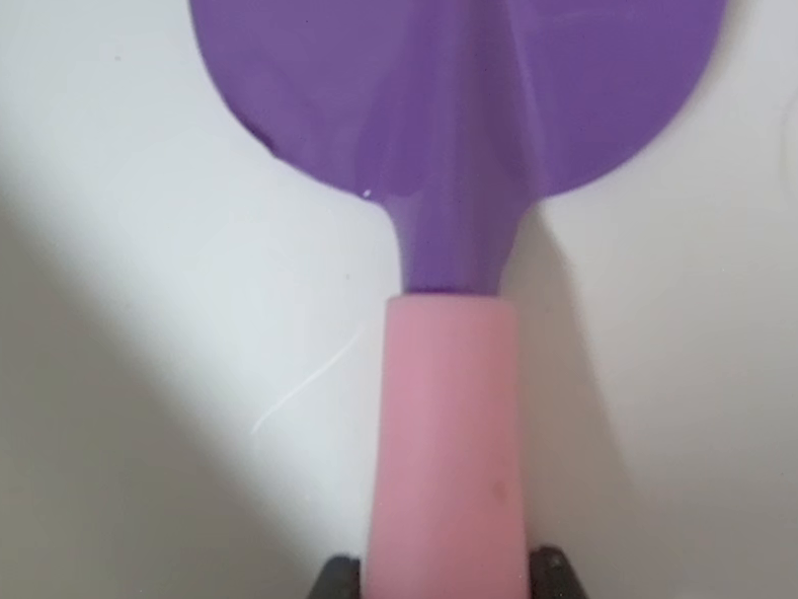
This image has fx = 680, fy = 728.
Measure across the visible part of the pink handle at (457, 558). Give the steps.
Physical size ≈ 1.9 cm
Edges: (366, 558), (526, 558)
Apparent size = 526 − 366 = 160 px
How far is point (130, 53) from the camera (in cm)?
10.9
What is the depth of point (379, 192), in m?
0.098
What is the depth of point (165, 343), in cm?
10.9
